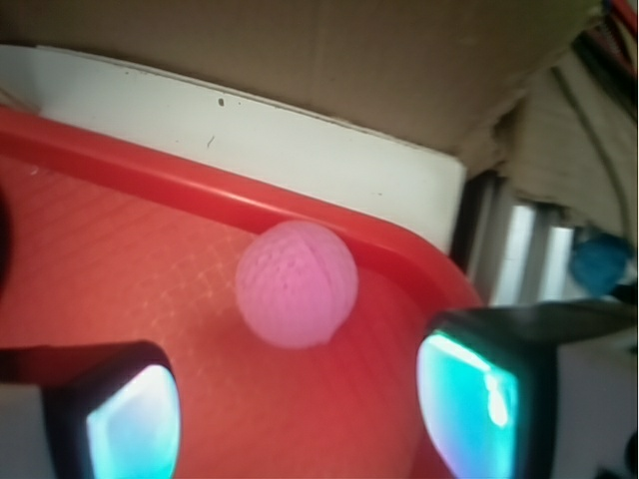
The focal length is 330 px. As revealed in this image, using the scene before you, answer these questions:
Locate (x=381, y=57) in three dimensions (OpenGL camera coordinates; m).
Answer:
(0.027, 0.064, -0.110)

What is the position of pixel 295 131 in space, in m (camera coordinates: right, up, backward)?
(-0.004, 0.051, -0.148)

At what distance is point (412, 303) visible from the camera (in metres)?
0.132

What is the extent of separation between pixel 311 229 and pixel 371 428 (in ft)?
0.276

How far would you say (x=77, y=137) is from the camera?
4.70 inches

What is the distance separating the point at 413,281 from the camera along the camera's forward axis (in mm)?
125

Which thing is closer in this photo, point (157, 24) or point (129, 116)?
point (157, 24)

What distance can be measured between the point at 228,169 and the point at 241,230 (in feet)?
0.099

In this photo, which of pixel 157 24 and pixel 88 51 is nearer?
pixel 157 24

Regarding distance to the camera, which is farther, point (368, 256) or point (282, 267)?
point (368, 256)

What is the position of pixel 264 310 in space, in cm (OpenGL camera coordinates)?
(-1.2, -2.0, -9.8)

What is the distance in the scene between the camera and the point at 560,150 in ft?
0.427

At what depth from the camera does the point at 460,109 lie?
0.399ft

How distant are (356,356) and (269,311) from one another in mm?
51

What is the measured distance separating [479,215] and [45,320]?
189 millimetres

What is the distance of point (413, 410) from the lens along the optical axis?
128 millimetres

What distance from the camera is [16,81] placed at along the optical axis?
0.143m

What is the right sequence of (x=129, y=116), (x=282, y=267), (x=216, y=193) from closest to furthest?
(x=282, y=267)
(x=216, y=193)
(x=129, y=116)

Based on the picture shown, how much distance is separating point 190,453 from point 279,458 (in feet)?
0.112

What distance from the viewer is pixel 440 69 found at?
0.352 ft

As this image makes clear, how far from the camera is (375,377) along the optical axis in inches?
5.08

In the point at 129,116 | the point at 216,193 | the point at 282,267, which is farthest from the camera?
the point at 129,116

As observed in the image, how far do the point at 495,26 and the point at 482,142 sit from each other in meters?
0.053
